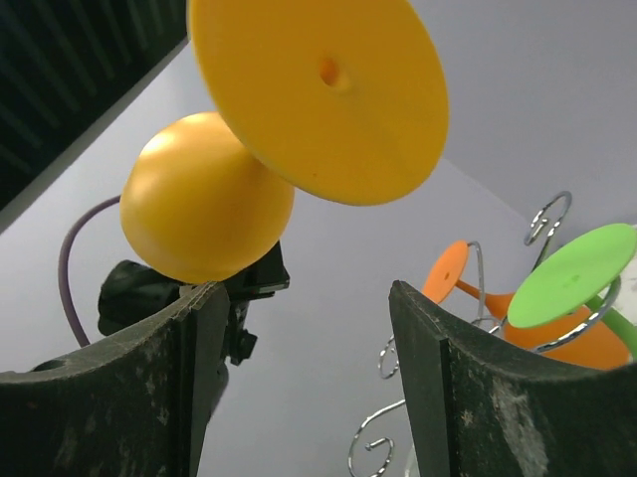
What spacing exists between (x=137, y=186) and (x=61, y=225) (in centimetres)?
67.4

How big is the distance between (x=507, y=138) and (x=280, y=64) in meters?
0.743

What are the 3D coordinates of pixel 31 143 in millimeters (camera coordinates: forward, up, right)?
(2170, 552, -1636)

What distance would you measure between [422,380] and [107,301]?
32.1cm

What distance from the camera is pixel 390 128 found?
96 millimetres

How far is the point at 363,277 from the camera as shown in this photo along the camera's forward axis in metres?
0.788

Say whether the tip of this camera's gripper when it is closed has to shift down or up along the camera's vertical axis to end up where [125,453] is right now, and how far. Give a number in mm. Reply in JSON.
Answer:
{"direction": "down", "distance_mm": 21}

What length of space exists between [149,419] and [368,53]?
0.098 metres

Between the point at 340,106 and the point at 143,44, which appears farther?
the point at 143,44

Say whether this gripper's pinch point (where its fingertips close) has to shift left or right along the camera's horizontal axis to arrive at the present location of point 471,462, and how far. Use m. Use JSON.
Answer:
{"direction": "right", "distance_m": 0.034}

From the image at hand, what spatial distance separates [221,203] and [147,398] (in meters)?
0.090

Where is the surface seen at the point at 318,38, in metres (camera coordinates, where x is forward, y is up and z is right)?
(0.088, 0.046, -0.001)

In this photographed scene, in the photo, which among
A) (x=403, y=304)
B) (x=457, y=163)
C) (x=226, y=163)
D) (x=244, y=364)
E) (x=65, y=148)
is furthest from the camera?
(x=65, y=148)

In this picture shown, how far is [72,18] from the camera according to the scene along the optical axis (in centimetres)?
190.8

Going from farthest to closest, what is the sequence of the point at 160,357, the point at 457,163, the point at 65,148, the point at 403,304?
the point at 65,148, the point at 457,163, the point at 403,304, the point at 160,357

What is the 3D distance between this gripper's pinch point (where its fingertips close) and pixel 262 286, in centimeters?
13.6

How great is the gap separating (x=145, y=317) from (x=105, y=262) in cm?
44.7

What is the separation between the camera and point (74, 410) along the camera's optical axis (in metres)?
0.058

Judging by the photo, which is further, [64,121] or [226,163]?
[64,121]

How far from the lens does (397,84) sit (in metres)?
0.097

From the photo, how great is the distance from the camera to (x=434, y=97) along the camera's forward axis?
0.101m

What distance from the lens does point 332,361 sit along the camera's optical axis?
29.30 inches

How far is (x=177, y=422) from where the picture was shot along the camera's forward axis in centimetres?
9.9

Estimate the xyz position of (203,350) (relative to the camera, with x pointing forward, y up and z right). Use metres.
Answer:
(0.119, -0.033, -0.036)

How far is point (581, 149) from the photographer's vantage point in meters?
0.645

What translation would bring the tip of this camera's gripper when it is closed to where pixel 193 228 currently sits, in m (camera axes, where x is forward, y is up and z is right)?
(0.014, 0.025, -0.048)

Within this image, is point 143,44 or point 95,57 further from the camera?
point 143,44
